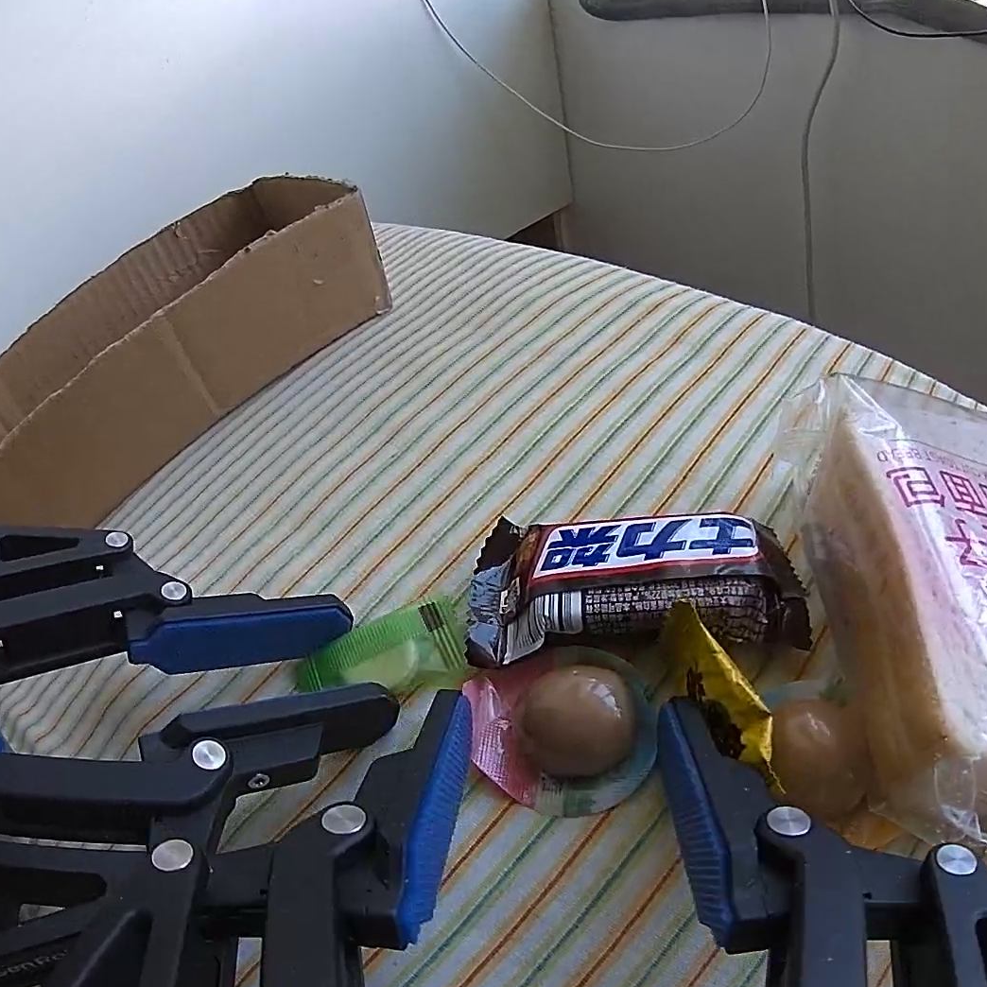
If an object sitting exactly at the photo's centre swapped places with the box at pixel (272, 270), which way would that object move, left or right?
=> left
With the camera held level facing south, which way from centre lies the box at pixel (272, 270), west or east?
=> east
